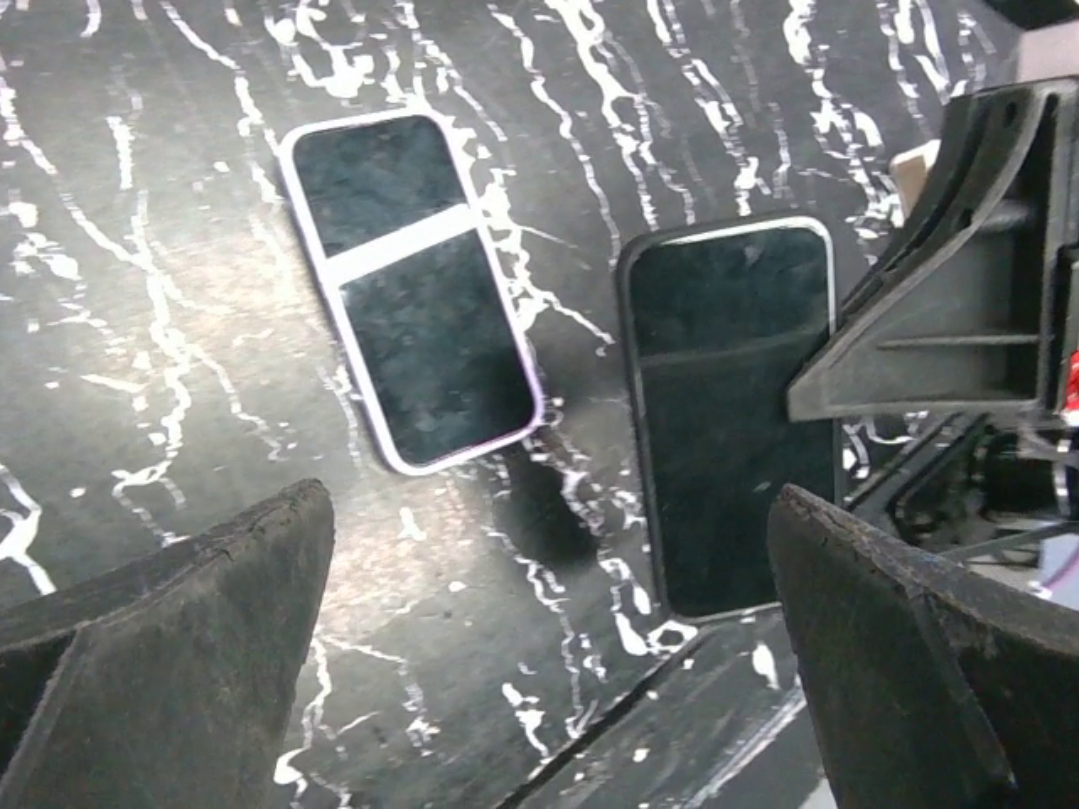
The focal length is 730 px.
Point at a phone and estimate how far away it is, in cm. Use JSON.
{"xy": [376, 184], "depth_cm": 30.5}
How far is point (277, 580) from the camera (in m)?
0.120
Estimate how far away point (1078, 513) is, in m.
0.423
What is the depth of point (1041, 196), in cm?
21.6
